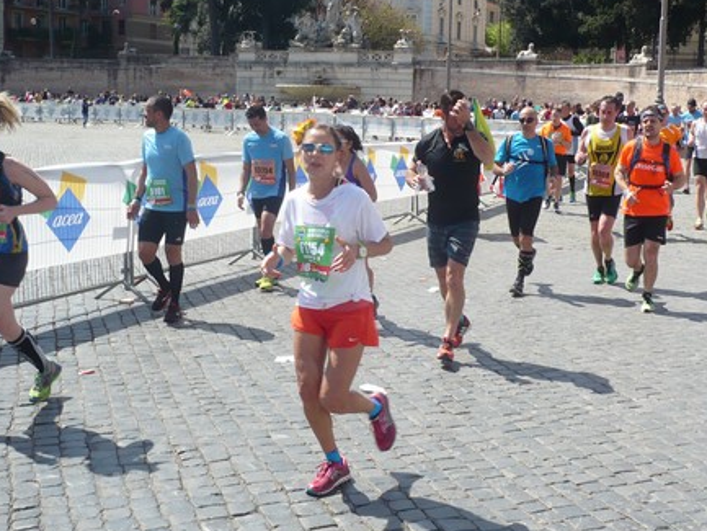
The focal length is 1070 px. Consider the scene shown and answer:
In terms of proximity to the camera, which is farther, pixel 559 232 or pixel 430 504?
pixel 559 232

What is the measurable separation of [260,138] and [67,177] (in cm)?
208

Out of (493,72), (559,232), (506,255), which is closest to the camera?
(506,255)

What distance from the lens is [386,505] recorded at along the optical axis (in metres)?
5.09

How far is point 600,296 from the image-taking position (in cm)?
1086

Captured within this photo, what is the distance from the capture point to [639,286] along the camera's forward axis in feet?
37.7

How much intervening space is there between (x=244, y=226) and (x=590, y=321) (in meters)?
5.03

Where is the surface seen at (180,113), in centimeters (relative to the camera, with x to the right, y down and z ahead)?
(-791, -694, 4913)

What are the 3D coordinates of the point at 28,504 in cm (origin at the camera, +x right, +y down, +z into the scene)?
(-153, 112, 507)

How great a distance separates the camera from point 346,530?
4798mm

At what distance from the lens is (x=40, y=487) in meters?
5.28

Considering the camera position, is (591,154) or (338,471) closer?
(338,471)

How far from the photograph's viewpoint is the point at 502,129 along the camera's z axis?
29.5m

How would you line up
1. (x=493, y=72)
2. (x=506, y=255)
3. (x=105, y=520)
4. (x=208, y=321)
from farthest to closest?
1. (x=493, y=72)
2. (x=506, y=255)
3. (x=208, y=321)
4. (x=105, y=520)

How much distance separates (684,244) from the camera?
1485 cm

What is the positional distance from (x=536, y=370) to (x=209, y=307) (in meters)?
3.47

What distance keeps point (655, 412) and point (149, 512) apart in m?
3.32

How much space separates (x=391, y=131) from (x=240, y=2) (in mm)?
34312

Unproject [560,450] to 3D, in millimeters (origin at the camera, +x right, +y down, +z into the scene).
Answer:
(1145, 1019, 5921)

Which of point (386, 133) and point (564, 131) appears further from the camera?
point (386, 133)

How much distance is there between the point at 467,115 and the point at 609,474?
3.32 meters

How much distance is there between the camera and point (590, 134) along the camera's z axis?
11.2 metres

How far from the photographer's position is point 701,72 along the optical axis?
174 ft
